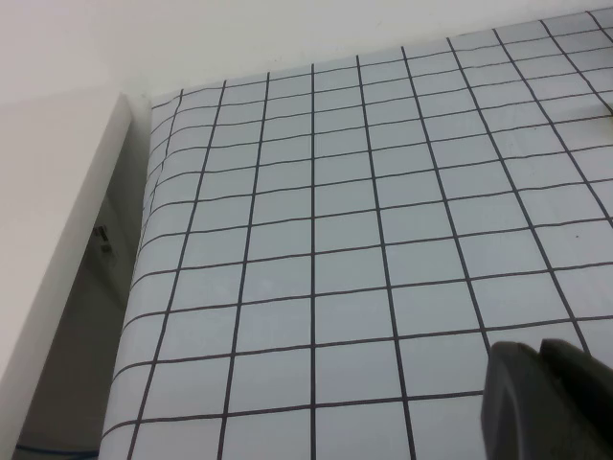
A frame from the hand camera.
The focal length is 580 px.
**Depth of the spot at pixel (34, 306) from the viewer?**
0.397 meters.

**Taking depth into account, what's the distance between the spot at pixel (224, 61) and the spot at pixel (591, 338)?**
0.472 meters.

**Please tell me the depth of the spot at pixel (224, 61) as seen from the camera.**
0.636 meters.

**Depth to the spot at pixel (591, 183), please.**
0.409 meters.

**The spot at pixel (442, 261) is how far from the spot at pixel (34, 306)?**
0.274 meters.

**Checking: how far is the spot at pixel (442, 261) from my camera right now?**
0.375 meters.

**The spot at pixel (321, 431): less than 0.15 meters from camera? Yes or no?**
No.

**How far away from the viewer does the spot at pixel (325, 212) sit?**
0.435 meters.

